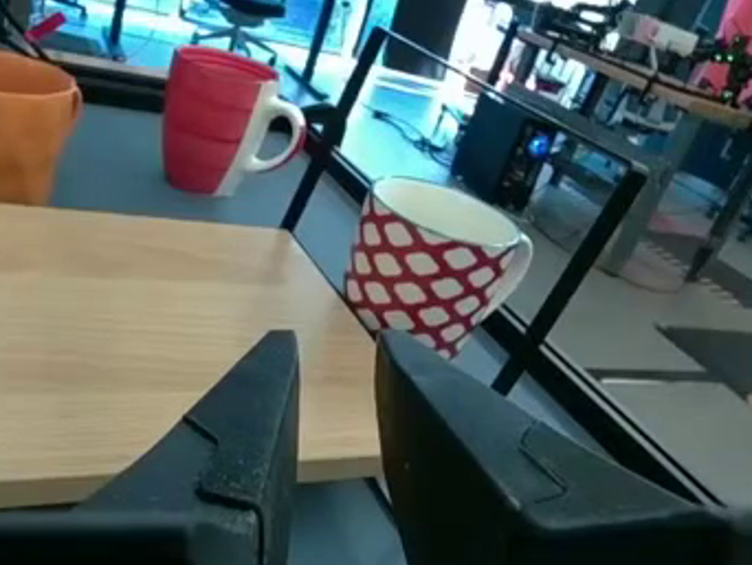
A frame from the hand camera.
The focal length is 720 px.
To retreat from the orange mug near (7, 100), should a gripper at the image's centre head right or left in the picture?
Right
Relative to the orange mug, which way, left or right in the camera view, is the gripper's sideways misalignment?
Right
